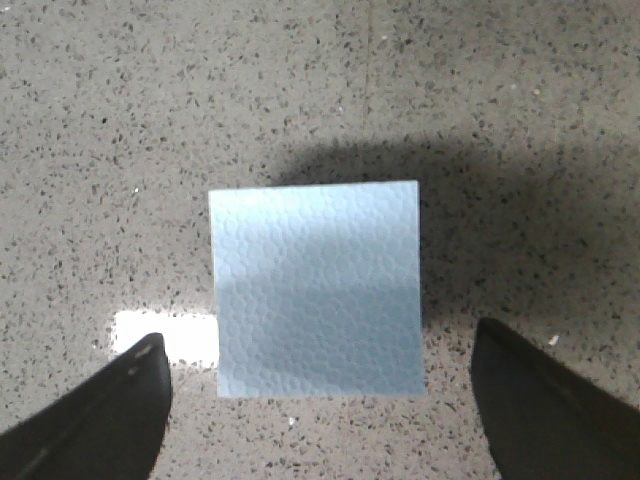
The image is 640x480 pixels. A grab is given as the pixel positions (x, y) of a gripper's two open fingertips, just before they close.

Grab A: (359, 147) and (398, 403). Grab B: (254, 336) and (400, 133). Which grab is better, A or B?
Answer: A

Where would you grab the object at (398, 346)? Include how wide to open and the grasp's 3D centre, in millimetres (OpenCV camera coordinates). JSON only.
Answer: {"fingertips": [[210, 278], [446, 275]], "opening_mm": 82, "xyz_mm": [3, 17, 170]}

